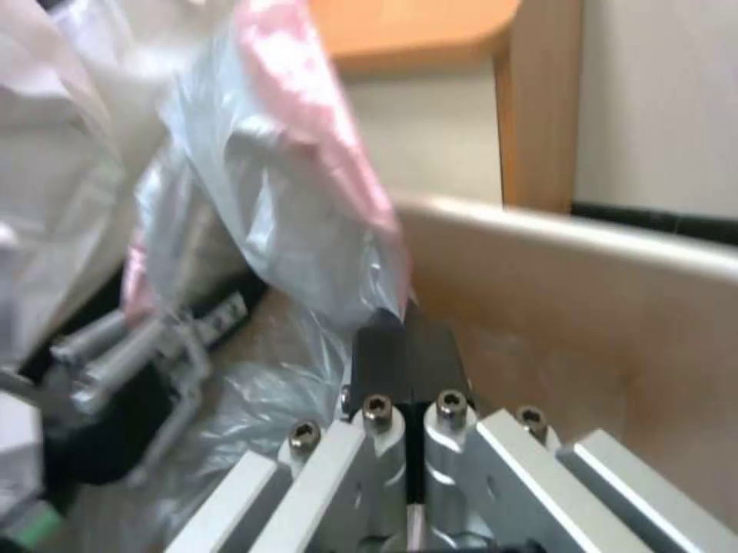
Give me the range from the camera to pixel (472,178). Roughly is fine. 36 centimetres
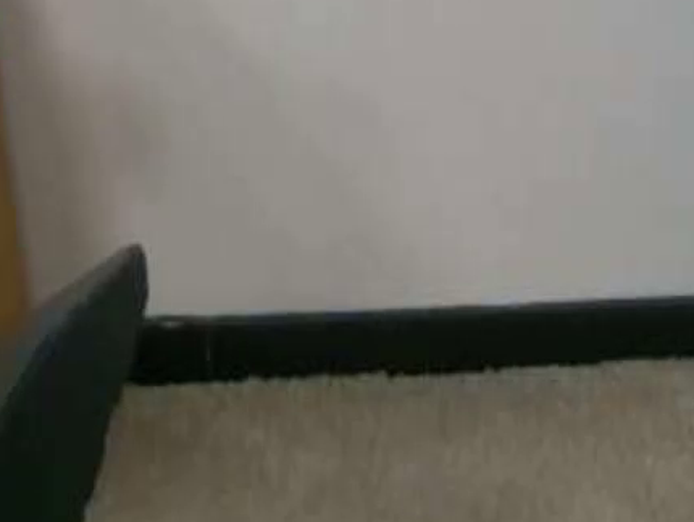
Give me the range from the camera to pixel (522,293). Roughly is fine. 76 centimetres
